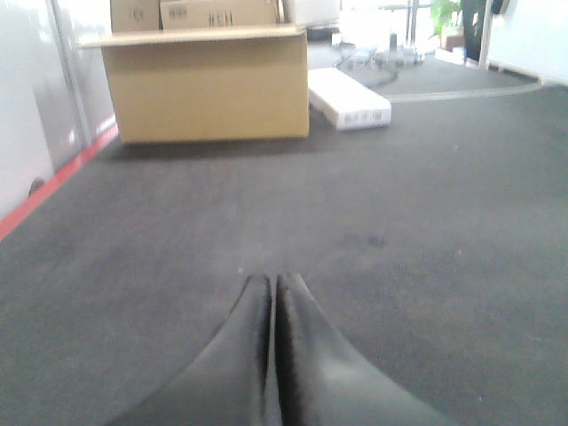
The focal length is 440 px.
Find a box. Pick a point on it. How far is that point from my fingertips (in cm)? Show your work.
Where the fingertips would meet: pixel (272, 304), depth ≈ 12.0 cm
Box: pixel (209, 83), depth ≈ 99.7 cm
Ahead = object depth − fingertip depth = 99.7 − 12.0 = 87.7 cm
Right of the fingertips ≈ -14.3 cm
Down from the fingertips ≈ -28.4 cm
Total distance = √(ahead² + right² + down²) = √(87.7² + (-14.3)² + (-28.4)²) = 93.3 cm
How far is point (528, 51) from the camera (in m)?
1.490
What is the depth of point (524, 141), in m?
0.924
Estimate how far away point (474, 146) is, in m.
0.914
